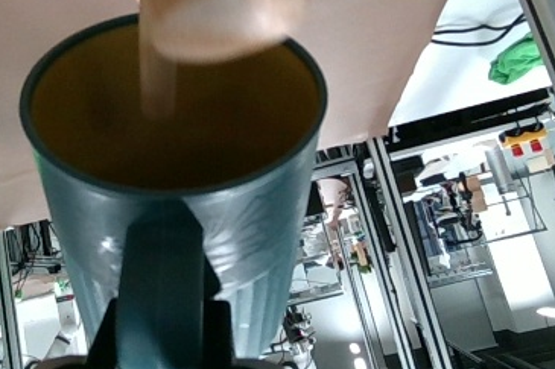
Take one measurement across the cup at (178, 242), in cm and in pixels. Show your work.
True span: about 6.9 cm
Edge pixels: (53, 223), (294, 261)
Apparent span = sqrt((294 - 53)^2 + (261 - 223)^2) = 244 px
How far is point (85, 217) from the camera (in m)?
0.14
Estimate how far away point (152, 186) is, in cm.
20.7
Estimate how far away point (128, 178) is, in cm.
20.0
